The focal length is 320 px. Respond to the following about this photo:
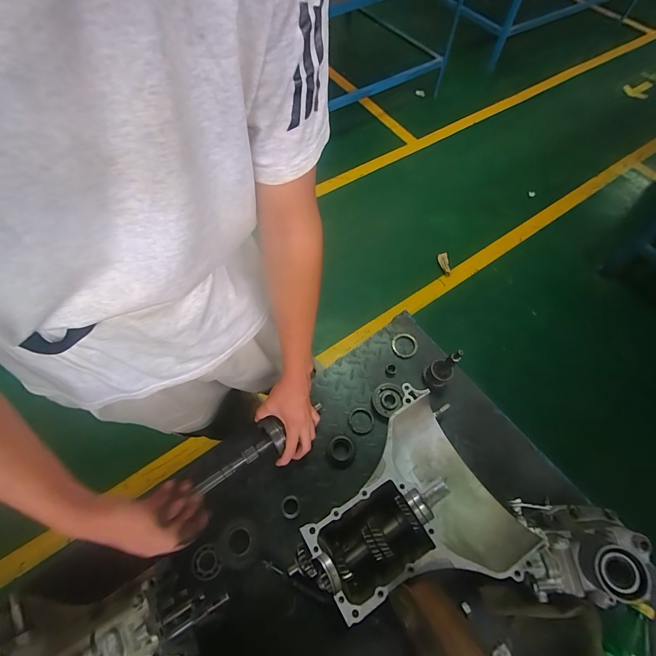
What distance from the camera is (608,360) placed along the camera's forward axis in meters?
1.564

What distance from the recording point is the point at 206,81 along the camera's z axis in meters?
0.230

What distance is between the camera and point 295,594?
537 mm

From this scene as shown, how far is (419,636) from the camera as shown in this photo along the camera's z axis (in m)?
0.367

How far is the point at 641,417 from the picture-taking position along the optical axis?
4.822 ft

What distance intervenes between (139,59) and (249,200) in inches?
5.85

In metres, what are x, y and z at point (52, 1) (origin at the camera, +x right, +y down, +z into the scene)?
(-0.136, -0.160, 0.157)

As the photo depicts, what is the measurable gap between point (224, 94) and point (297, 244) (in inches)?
6.84

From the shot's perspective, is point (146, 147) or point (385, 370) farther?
point (385, 370)

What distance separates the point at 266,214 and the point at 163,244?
12.5 centimetres

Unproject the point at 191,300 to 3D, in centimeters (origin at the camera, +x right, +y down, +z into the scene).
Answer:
(-16.7, -3.4, 39.4)

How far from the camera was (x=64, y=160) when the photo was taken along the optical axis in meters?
0.210

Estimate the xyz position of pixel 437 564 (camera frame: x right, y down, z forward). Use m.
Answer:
(0.157, 0.339, 0.466)

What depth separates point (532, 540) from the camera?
48.2 cm

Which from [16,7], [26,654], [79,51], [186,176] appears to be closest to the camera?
[16,7]

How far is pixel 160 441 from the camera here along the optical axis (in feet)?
4.339

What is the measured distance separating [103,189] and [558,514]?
31.01 inches

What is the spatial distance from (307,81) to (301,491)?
61.4 cm

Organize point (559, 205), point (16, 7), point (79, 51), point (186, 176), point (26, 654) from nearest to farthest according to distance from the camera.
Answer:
point (16, 7)
point (79, 51)
point (186, 176)
point (26, 654)
point (559, 205)

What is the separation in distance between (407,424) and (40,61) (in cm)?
62.8

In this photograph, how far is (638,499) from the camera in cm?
133.7

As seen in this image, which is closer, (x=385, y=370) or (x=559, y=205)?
(x=385, y=370)
